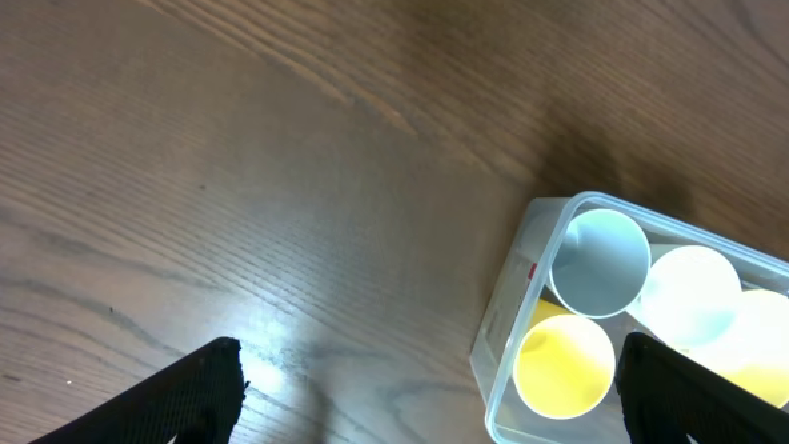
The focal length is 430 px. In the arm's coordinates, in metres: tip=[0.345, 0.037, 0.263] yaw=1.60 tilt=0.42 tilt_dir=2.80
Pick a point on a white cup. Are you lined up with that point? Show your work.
White cup: at (687, 304)
Where the gripper would land: (370, 221)
Offset right in the image ≈ 0.229 m
Offset up in the image ≈ -0.055 m
Image right, in the arm's axes = (cos(yaw), sin(yaw)) = (cos(1.60), sin(1.60)) = (-0.029, 1.000)
Image up, in the arm's axes = (-sin(yaw), cos(yaw)) = (-1.000, -0.029)
Move = offset right * image right + offset up * image up = 0.229 * (-0.029, 1.000) + (-0.055) * (-1.000, -0.029) = (0.048, 0.231) m
Target = tip + move = (0.345, 0.037) + (0.048, 0.231) = (0.393, 0.268) m
Length of the move = sqrt(0.048^2 + 0.231^2) = 0.236 m
Lined up (within 0.02 m)? 0.236 >= 0.02, so no
